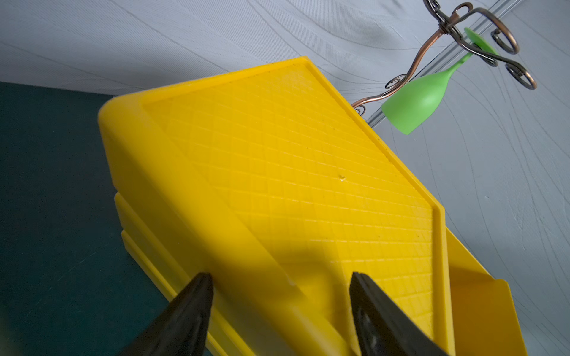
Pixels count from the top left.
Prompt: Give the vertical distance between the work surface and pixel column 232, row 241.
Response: Around 218 mm

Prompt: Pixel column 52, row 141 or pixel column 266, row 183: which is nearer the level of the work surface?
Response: Pixel column 52, row 141

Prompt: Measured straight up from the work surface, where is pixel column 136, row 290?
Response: Around 0 mm

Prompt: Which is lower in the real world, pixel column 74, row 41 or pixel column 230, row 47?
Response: Pixel column 74, row 41

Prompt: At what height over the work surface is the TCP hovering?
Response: Around 195 mm

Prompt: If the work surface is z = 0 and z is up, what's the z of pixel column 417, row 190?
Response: Around 200 mm

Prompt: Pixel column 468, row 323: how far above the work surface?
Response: Around 163 mm

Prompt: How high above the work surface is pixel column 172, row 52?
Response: Around 67 mm

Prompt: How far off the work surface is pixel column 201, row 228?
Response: Around 215 mm

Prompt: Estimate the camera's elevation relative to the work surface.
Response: Around 290 mm

